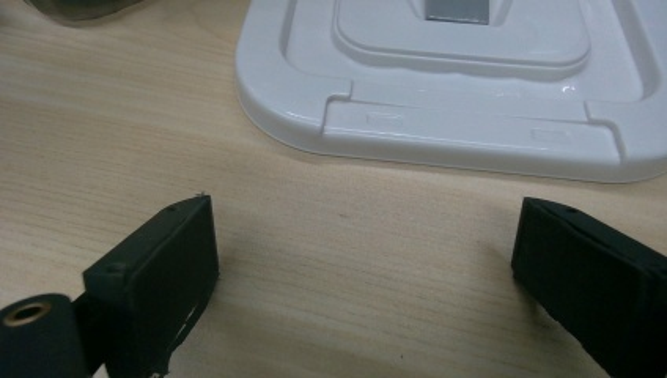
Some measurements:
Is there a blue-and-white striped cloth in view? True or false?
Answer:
false
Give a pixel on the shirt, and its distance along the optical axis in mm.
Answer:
No shirt in view, so I can't say.
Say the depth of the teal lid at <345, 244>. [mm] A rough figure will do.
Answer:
I'd need a view that shows the teal lid, and this one doesn't.
